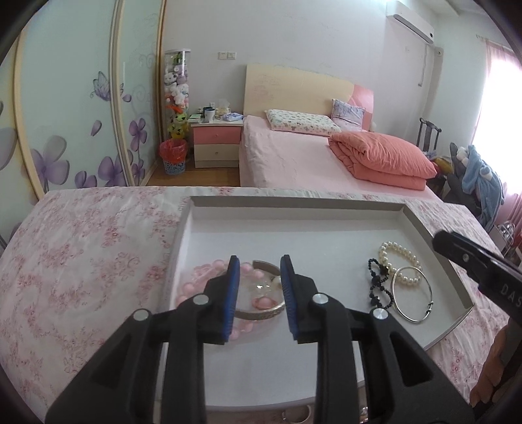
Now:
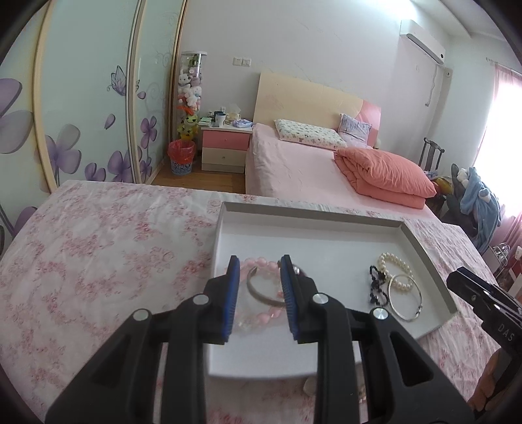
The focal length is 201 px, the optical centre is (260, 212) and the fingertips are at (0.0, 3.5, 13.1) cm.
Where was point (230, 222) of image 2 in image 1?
[203, 218]
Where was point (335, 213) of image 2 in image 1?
[326, 199]
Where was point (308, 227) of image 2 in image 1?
[293, 216]
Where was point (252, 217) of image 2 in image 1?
[229, 210]
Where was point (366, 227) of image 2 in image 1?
[364, 213]
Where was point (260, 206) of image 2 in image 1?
[238, 198]
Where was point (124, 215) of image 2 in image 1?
[95, 220]
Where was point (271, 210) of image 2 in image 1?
[251, 202]
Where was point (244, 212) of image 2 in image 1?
[219, 206]
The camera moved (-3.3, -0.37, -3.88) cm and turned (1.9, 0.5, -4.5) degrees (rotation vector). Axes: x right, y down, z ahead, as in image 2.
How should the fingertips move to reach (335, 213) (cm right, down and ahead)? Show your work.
Same point in image 1: (326, 199)
Lens distortion: too large to triangulate
Depth: about 28.8 cm
Right of the camera: about 11.4 cm
Down from the camera: about 0.1 cm
From the fingertips = (right, down, depth) - fingertips = (11.4, 0.1, 28.8) - (0.0, 3.5, 13.1) = (11.4, -3.4, 15.7) cm
Between the fingers? no
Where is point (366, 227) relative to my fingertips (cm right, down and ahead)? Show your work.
Same point in image 1: (364, 213)
Lens distortion: too large to triangulate
Depth: about 30.2 cm
Right of the camera: about 17.9 cm
Down from the camera: about 2.5 cm
From the fingertips = (right, down, depth) - fingertips = (17.9, 2.5, 30.2) - (0.0, 3.5, 13.1) = (17.9, -1.0, 17.1) cm
Between the fingers? no
